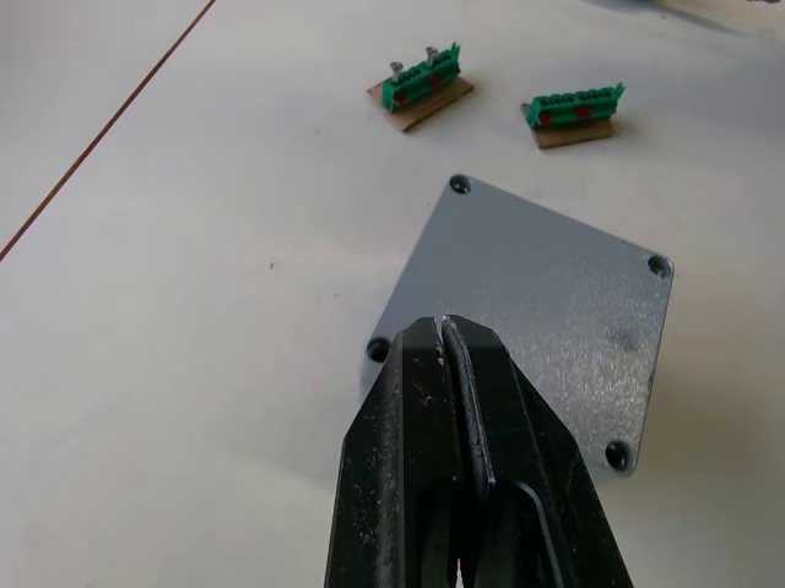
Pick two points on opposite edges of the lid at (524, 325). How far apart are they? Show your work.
Real size ≈ 7.2 cm
Opposite edges: (397, 280), (655, 372)
Size in the image = √((655 − 397)² + (372 − 280)²) = 274 px
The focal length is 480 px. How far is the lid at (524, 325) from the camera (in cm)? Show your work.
Distance from the camera = focal length × real size ÷ size in the image = 480 × 7.2 ÷ 274 = 12.6 cm
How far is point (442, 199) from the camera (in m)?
0.142
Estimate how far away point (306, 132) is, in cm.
22.9
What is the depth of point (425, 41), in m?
0.266
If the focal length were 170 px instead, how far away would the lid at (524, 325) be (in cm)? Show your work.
Distance from the camera = focal length × real size ÷ size in the image = 170 × 7.2 ÷ 274 = 4.5 cm
